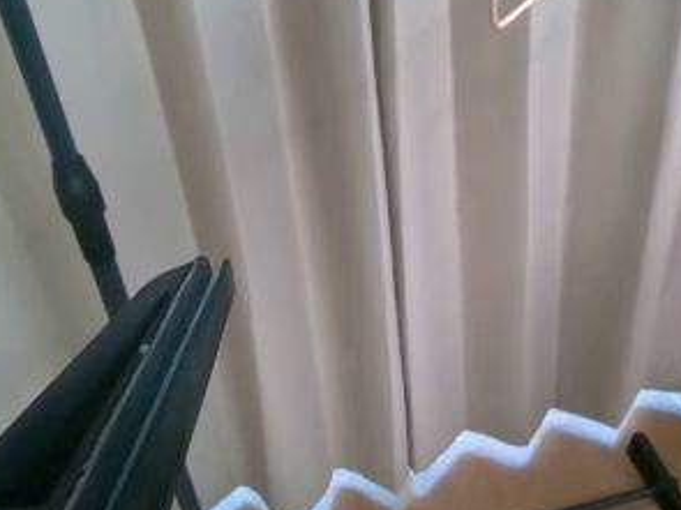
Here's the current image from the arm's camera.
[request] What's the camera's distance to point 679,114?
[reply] 1043 millimeters
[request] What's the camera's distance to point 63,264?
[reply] 1043 millimeters
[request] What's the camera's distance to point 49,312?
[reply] 1090 millimeters
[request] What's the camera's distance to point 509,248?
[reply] 1124 millimeters
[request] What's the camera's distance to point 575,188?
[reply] 1135 millimeters
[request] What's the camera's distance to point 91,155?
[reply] 952 millimeters
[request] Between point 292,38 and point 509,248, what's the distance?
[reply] 440 millimeters
